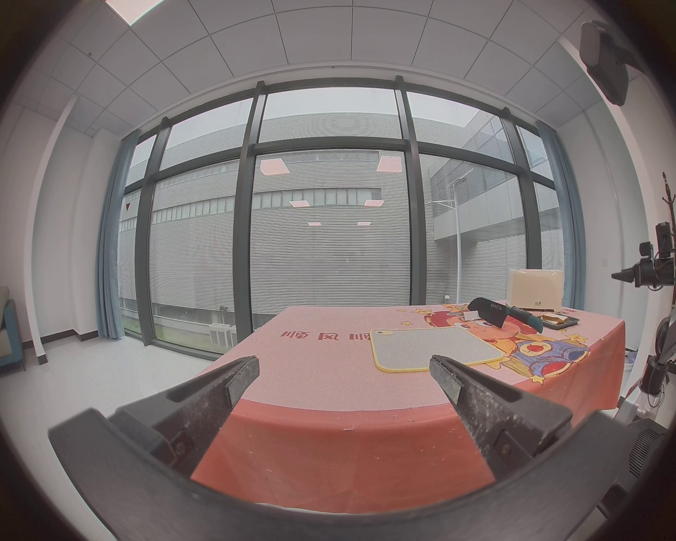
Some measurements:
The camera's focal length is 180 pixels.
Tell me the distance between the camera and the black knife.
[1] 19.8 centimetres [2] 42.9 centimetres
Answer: [2] 42.9 centimetres
